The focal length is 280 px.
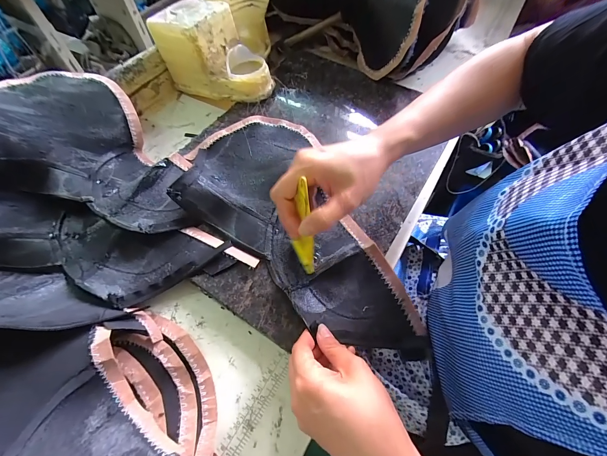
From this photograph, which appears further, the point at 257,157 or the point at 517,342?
the point at 257,157

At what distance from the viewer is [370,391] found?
0.729 feet

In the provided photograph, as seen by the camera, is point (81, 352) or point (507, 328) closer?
point (507, 328)

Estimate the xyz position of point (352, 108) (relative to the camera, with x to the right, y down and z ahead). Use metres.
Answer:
(0.086, -0.210, 0.490)

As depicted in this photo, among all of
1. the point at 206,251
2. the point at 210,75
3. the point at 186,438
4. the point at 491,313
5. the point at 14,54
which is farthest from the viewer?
the point at 14,54

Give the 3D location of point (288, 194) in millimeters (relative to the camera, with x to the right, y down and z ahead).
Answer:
(-15, -33, 273)

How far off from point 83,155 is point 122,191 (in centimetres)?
8.8

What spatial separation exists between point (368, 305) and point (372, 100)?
364 mm

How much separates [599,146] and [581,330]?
0.127m

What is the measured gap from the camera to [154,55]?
0.504 m

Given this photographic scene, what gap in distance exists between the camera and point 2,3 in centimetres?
107.7

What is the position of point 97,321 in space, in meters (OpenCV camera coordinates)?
(-0.215, 0.097, 0.290)

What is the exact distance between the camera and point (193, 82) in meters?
0.509

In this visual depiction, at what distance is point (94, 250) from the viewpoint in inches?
14.07

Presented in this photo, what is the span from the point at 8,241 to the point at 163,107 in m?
0.325

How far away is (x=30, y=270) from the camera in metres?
0.363

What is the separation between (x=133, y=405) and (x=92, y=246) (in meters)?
0.204

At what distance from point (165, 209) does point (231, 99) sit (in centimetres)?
24.6

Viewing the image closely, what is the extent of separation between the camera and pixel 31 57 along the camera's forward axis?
125.5cm

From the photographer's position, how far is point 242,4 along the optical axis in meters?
0.505

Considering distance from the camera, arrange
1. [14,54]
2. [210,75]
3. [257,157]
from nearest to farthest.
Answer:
[257,157] < [210,75] < [14,54]

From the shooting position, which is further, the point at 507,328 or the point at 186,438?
the point at 186,438

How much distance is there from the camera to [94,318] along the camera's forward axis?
0.291m
